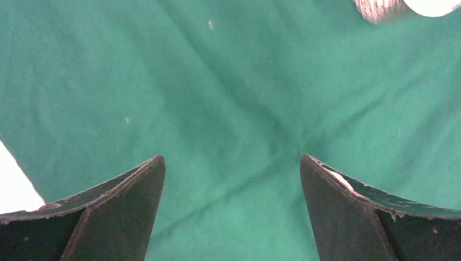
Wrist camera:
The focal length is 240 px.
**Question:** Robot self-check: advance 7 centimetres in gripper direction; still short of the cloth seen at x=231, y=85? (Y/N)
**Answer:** Y

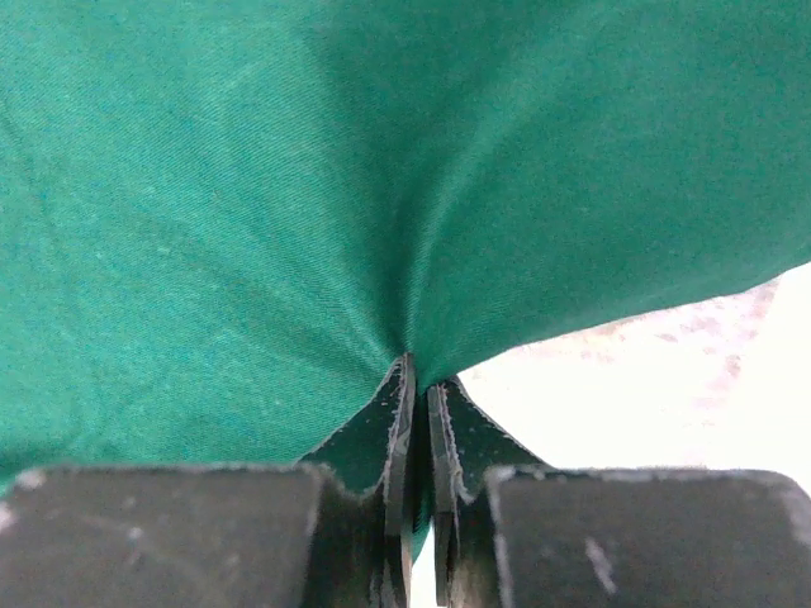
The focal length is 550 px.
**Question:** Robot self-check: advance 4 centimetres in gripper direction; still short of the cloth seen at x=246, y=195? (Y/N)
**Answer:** Y

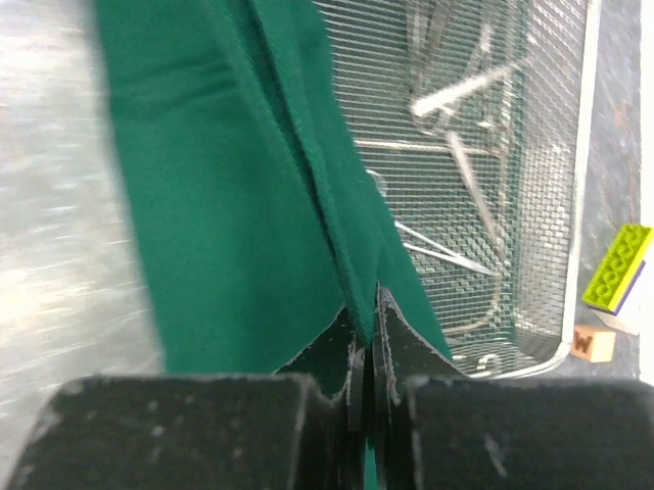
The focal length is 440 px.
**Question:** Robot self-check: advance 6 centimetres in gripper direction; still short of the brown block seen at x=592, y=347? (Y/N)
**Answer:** Y

